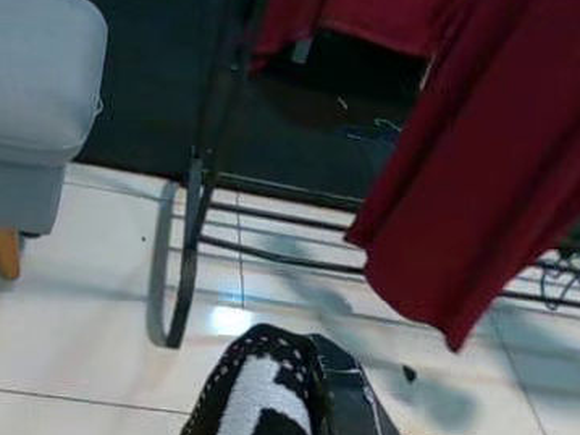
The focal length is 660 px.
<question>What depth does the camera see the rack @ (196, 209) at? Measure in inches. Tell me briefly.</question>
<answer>The z-distance from the camera to the rack @ (196, 209) is 45.1in.</answer>
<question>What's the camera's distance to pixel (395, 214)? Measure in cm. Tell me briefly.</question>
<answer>Looking through the camera, pixel (395, 214) is about 112.1cm away.</answer>
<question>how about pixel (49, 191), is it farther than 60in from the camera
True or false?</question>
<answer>False</answer>
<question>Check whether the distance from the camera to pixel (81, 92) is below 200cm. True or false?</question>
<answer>True</answer>
